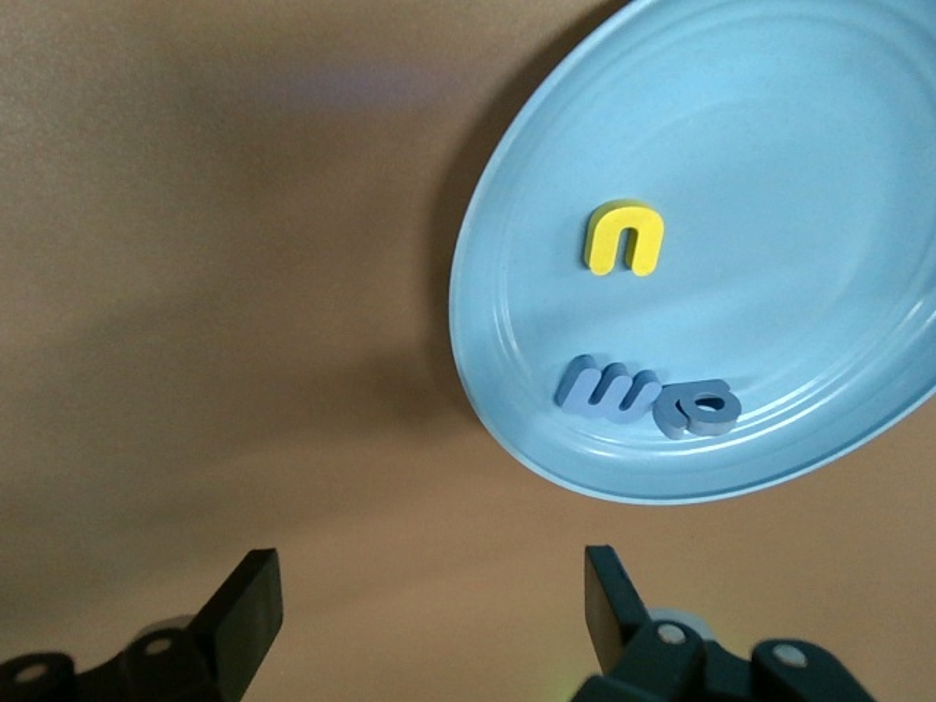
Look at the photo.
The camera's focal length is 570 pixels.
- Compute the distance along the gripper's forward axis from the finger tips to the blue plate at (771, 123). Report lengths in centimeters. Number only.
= 2.5
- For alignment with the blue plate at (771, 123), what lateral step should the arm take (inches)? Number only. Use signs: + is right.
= +4.1
